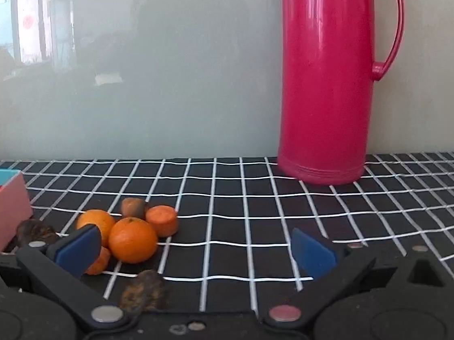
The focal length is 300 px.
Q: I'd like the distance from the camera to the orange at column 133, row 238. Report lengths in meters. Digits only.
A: 0.24
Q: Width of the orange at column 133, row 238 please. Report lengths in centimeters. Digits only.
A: 4
